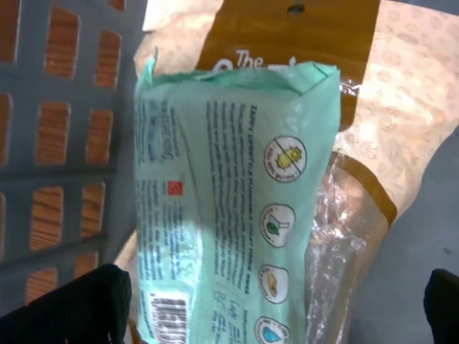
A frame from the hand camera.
Query: Looking at the image, how far left or right of the fingertips is the teal packet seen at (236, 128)?
Result: left by 1.0 cm
Query: How far away from the viewer does the teal packet sit?
Result: 8.9 cm
Query: To aim straight at the teal packet, how far up or down in the tool frame should the gripper travel?
Result: up by 4.4 cm
